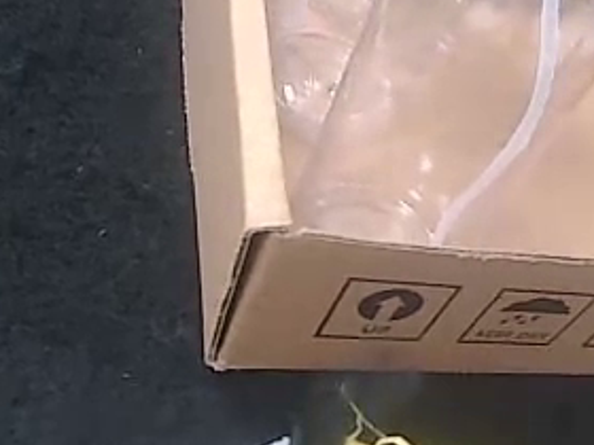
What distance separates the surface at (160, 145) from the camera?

Approximately 0.239 m

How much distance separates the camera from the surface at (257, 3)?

Approximately 0.197 m

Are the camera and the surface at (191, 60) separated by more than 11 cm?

Yes

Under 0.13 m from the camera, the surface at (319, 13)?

No

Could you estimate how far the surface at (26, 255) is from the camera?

Approximately 0.212 m

